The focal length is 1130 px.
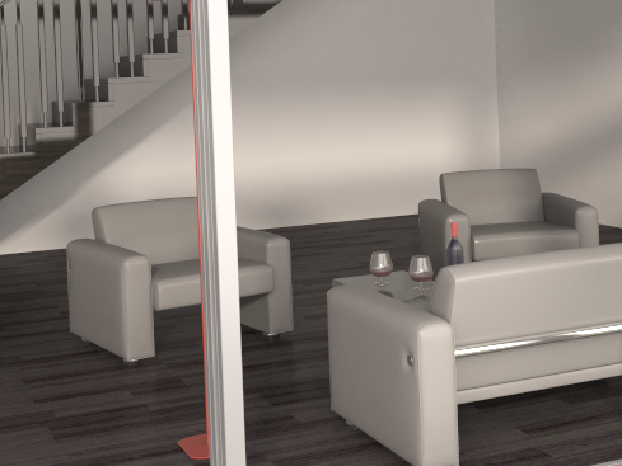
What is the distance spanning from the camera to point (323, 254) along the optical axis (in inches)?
344

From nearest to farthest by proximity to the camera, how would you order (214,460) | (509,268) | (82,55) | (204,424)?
(214,460)
(509,268)
(204,424)
(82,55)

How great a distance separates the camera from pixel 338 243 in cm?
925

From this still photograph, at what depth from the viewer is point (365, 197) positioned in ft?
34.8

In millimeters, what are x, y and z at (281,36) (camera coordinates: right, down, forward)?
(-269, -1783, 10122)

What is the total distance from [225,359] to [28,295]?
15.8 ft

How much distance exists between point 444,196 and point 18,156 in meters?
3.26

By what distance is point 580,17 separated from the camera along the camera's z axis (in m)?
9.55

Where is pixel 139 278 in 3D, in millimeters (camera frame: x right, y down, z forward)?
(-834, 216, 5622)

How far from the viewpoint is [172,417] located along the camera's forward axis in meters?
4.82

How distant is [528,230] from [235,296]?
3.86 metres

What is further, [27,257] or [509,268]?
[27,257]

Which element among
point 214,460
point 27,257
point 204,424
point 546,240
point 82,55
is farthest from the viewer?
point 27,257

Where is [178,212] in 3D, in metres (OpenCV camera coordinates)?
(-0.74, -0.12, 6.42)

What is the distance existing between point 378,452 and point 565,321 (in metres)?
0.84

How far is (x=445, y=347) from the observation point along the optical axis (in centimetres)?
390

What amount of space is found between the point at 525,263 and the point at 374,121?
664 centimetres

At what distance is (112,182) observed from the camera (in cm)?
974

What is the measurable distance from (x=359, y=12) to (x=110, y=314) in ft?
17.8

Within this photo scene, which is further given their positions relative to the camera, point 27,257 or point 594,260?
point 27,257

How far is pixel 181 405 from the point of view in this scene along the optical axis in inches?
196

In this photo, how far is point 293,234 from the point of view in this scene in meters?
9.87

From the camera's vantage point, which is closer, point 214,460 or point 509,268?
point 214,460
